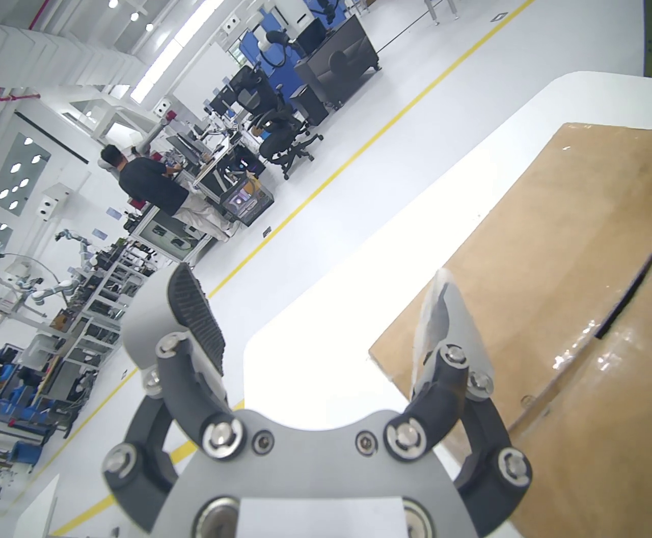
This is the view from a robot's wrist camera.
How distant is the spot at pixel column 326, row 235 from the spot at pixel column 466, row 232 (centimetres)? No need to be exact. Measured point to point, the spot at pixel column 466, row 232 and the spot at pixel column 326, row 235 are 144 cm apart.
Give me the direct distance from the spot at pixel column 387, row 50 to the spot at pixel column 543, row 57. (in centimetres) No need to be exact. The distance from the spot at pixel column 387, row 50 to the spot at pixel column 543, row 57 is 276 cm.
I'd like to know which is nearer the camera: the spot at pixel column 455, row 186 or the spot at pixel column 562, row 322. Between the spot at pixel column 562, row 322 and the spot at pixel column 455, row 186, the nearer to the camera turns out to be the spot at pixel column 562, row 322.
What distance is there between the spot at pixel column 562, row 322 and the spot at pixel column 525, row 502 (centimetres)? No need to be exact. The vector from the spot at pixel column 562, row 322 to the spot at pixel column 525, row 502 has a length of 11 cm.
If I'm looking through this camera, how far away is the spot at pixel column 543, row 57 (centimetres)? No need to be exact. The spot at pixel column 543, row 57 appears at a camera distance of 136 cm.
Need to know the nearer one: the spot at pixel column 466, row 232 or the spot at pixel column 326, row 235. Between the spot at pixel column 466, row 232 and the spot at pixel column 326, row 235, the one that comes first in depth is the spot at pixel column 466, row 232.
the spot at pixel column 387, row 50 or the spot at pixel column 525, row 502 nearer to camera Depth-wise, of the spot at pixel column 387, row 50 and the spot at pixel column 525, row 502, the nearer is the spot at pixel column 525, row 502.
